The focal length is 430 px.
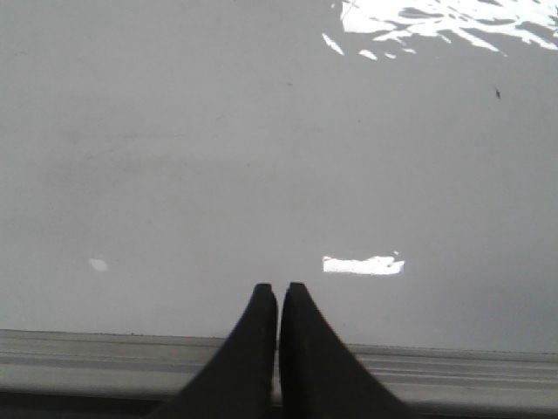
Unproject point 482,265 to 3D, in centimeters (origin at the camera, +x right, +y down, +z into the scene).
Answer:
(7.5, 2.7, 16.0)

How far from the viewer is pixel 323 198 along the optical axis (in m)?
0.17

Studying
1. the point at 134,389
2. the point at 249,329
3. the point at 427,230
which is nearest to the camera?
the point at 249,329

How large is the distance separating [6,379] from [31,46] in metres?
0.13

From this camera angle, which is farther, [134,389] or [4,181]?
[4,181]

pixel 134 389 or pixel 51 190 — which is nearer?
pixel 134 389

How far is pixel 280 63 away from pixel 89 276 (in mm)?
112

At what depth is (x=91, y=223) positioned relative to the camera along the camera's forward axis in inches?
6.69

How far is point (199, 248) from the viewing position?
166 millimetres

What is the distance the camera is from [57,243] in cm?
16.9

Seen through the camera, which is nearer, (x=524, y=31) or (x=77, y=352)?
(x=77, y=352)

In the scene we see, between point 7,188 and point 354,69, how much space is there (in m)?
0.14

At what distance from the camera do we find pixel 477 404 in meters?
0.15

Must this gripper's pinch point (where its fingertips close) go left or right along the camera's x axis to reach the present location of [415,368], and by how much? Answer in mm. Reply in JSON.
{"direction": "right", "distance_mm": 50}

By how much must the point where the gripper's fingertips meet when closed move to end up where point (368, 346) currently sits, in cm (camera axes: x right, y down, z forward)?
(3.3, 2.4, 4.4)

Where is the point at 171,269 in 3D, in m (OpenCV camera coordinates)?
(-0.042, 0.030, 0.165)

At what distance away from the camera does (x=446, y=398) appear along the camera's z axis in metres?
0.15

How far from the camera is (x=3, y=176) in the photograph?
171 mm

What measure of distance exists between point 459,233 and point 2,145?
0.18 m

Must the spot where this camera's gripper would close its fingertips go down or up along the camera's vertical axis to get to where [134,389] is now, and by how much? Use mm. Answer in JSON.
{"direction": "down", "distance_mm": 31}

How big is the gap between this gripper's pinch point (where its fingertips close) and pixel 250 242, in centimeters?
5.2

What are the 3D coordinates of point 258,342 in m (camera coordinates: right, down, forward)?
(-0.004, 0.029, 0.082)

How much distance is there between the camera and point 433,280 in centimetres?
16.1

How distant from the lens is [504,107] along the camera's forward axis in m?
0.17

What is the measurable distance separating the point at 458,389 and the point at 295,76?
0.431 feet

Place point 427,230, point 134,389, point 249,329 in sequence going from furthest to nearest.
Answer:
point 427,230 → point 134,389 → point 249,329

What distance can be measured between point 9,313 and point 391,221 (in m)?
0.15
